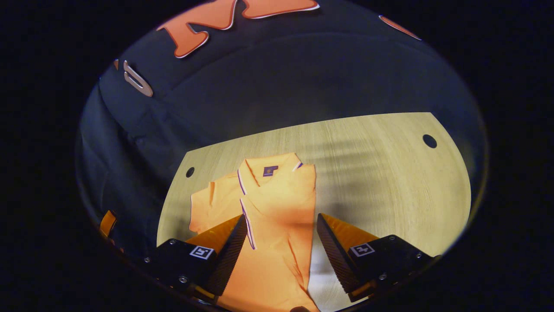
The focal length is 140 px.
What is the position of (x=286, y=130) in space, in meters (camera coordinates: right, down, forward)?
(0.029, -0.109, 0.443)

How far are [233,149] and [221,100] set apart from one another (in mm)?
207

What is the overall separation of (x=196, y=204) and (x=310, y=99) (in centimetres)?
49.7

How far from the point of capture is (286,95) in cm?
32.6

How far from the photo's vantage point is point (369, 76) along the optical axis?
0.734 ft

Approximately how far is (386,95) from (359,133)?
0.16 meters

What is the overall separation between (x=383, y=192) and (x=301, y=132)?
11.69 inches

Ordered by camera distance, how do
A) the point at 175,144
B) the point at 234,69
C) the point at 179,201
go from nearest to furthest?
the point at 234,69
the point at 179,201
the point at 175,144

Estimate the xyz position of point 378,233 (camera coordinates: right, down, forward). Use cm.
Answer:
(18.4, 15.4, 16.8)

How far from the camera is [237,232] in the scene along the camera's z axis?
0.11m

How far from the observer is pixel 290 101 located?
0.35 m

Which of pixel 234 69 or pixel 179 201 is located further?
pixel 179 201

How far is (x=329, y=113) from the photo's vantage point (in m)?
0.37

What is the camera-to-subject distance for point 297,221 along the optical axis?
246 mm

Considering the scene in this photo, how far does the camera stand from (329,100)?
0.32 meters

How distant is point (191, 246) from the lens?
6.4cm

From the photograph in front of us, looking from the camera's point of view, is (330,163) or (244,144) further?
(244,144)

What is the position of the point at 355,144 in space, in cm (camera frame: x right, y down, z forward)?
(19.7, -4.3, 31.4)

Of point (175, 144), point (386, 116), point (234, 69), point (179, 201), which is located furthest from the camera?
point (175, 144)

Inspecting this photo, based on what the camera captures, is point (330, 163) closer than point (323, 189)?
No

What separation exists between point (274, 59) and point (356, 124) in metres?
0.30

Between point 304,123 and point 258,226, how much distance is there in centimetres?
35.5

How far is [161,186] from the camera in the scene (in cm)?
73.9
